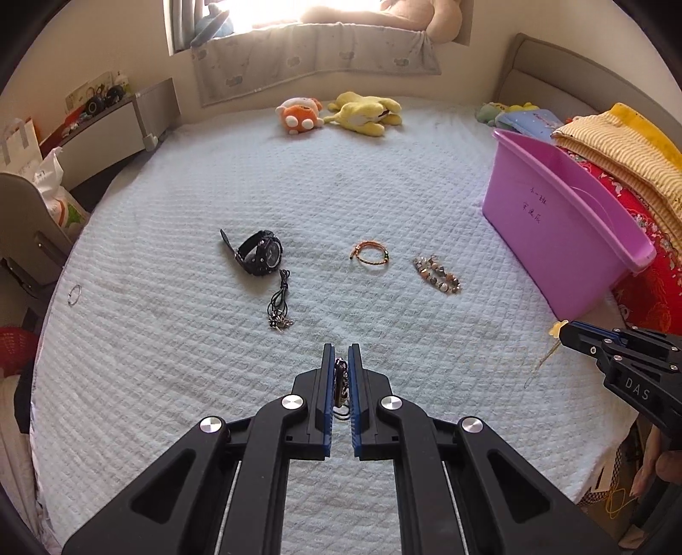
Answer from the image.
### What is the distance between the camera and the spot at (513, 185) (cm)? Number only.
36.5

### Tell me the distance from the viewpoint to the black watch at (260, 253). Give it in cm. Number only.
34.8

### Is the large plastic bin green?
No, the large plastic bin is purple.

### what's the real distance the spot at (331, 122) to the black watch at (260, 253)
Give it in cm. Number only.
63.4

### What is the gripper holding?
The gripper is holding a small, dark piece of what looks like jewelry between its jaws.

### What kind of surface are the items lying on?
A bed with a pale quilted cover.

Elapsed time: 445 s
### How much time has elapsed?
445 seconds

